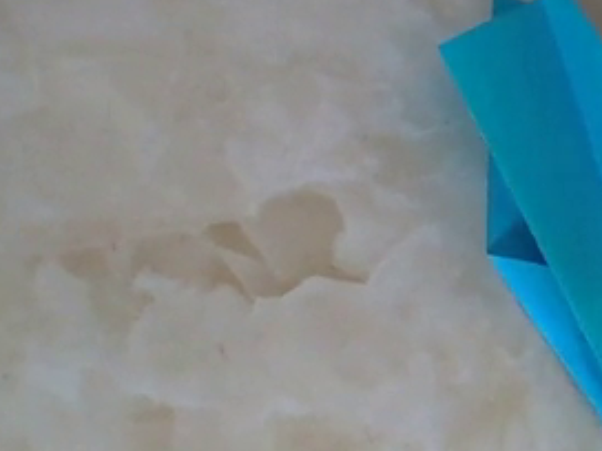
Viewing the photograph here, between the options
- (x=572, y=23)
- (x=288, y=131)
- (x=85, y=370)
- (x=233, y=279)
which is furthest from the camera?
(x=572, y=23)

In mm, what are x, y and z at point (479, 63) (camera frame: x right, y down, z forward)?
(54, -50, 262)

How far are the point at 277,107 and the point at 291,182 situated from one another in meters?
0.021

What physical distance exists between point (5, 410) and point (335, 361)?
0.263 feet

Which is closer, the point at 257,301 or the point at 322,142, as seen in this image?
the point at 257,301

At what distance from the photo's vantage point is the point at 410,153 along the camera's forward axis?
0.834 feet

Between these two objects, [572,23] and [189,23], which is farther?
[572,23]

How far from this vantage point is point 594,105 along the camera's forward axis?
10.29 inches

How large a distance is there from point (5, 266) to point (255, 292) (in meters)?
0.059

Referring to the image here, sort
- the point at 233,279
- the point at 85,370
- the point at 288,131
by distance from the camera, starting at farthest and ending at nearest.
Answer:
the point at 288,131 > the point at 233,279 > the point at 85,370

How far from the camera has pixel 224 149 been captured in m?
0.223

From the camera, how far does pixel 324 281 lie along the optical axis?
0.226 meters

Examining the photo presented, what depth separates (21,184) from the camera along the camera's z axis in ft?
0.636

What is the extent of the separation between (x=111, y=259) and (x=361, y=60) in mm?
100

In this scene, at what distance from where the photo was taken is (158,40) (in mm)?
222

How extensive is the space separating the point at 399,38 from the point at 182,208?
0.313ft

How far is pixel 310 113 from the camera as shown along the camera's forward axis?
0.240 m

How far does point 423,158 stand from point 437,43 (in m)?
0.042

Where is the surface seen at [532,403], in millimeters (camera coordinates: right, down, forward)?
(67, 52, 250)

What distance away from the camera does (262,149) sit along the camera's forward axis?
0.749 feet

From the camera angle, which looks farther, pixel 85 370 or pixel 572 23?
pixel 572 23

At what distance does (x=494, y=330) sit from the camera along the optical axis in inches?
9.87

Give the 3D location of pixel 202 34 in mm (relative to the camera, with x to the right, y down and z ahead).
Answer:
(-25, -50, 229)
